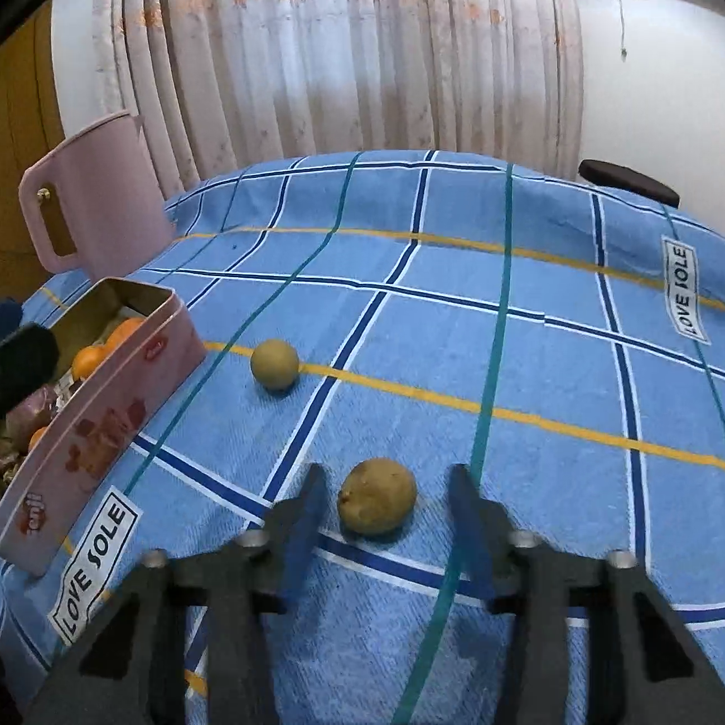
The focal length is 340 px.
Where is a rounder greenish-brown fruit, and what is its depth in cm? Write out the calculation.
Location: (274, 365)
Endpoints: (256, 382), (295, 349)
Span in pixels = √((295 − 256)² + (382 − 349)²) = 51 px
Physical span ≈ 2.6 cm
Depth = focal length × physical span / span in pixels = 340 × 2.6 / 51 = 17.3 cm
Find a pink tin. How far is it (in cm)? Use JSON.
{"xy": [102, 424], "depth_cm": 13.8}
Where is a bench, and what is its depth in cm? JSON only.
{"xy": [549, 362], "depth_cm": 16.8}
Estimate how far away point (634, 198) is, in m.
0.209
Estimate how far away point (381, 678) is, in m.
0.083
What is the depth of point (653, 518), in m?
0.103
